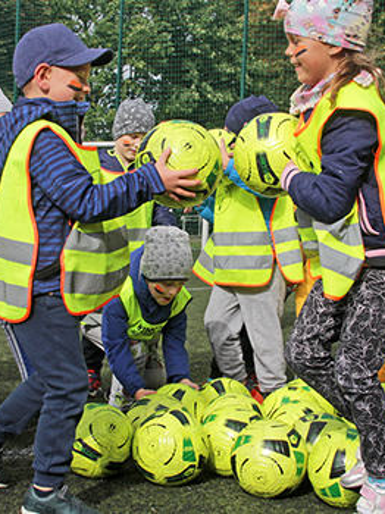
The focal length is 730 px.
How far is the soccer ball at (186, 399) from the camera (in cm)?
417.2
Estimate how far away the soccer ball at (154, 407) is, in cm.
383.0
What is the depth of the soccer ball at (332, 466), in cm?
326.6
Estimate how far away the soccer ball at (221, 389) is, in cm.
443.0
